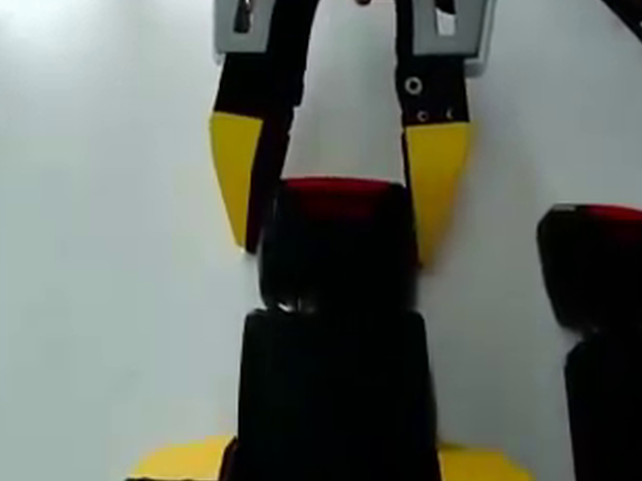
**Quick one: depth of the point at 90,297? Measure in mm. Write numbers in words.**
one hundred fifty-one millimetres

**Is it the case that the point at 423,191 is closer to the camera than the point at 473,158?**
yes

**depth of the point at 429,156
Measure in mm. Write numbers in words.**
one hundred thirty-one millimetres

